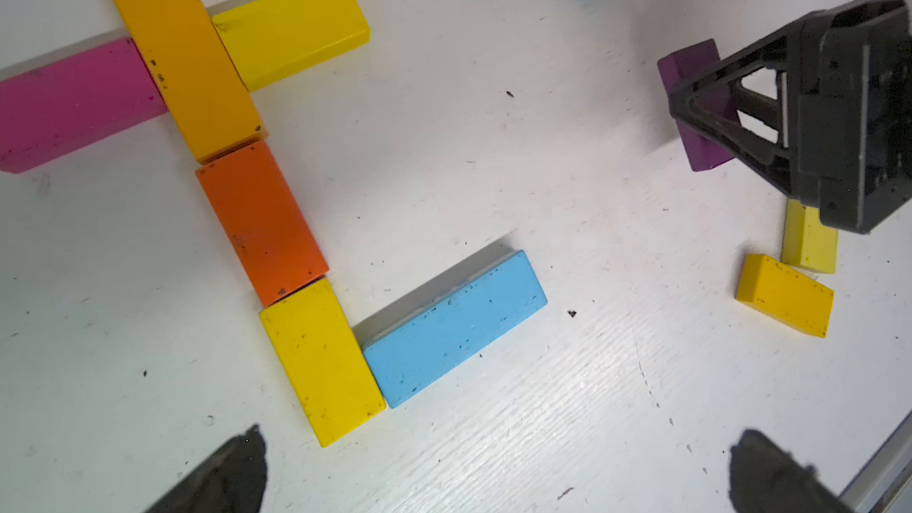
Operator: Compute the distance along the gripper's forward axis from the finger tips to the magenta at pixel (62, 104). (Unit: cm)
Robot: 11.6
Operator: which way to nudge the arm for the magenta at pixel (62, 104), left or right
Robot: left
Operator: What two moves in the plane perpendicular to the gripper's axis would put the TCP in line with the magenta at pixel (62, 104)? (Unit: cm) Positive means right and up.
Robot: [-16.8, 3.2]
